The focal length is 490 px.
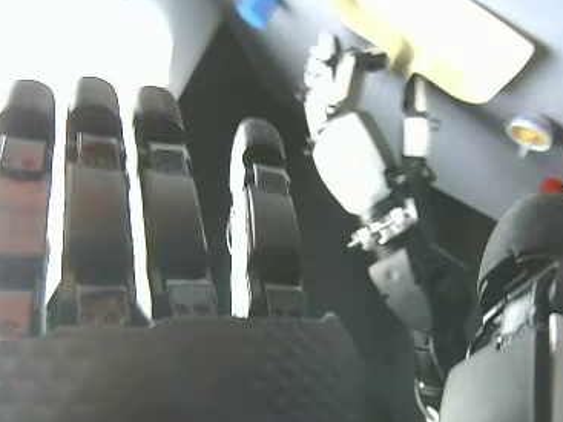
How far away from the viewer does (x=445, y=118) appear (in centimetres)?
64.6

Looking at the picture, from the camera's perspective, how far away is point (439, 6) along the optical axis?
43.8cm

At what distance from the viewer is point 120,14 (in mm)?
706

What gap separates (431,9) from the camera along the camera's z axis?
17.67 inches

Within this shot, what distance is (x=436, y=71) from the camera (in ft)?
1.778

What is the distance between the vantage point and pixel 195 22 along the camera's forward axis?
0.822 meters

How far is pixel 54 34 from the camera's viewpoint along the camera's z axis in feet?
2.098

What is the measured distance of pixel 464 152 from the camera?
715 mm

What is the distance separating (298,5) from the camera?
0.614 m

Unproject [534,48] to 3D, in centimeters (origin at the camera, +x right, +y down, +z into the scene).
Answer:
(20.3, -12.9, 41.4)
